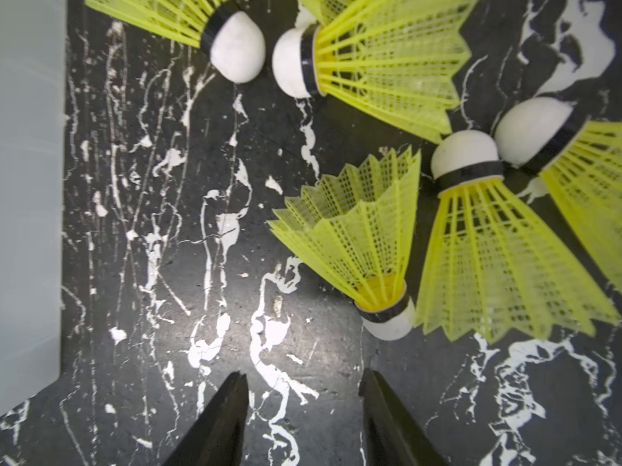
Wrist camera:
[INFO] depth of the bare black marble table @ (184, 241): 0.154 m.
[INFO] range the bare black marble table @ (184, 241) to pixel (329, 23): 0.127 m.
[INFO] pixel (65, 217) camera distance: 0.159 m.
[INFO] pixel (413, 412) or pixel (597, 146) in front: Pixel (597, 146).
